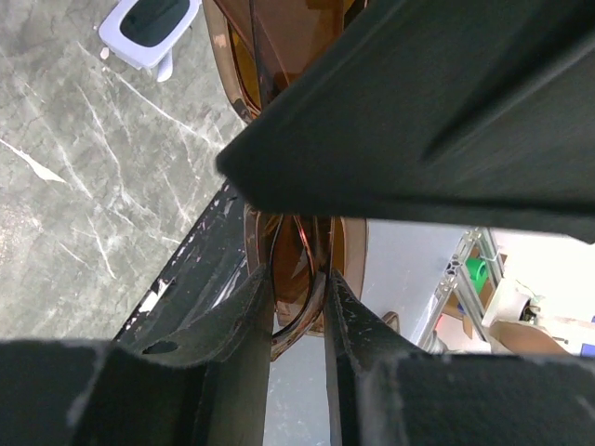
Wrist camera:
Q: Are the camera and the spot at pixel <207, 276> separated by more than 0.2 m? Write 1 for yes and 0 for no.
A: 1
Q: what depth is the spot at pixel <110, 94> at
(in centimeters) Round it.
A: 28 cm
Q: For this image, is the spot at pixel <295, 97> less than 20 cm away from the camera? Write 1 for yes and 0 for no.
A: 1
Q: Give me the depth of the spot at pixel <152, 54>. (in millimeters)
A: 265 mm
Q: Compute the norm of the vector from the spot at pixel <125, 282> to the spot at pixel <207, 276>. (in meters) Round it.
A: 0.07 m
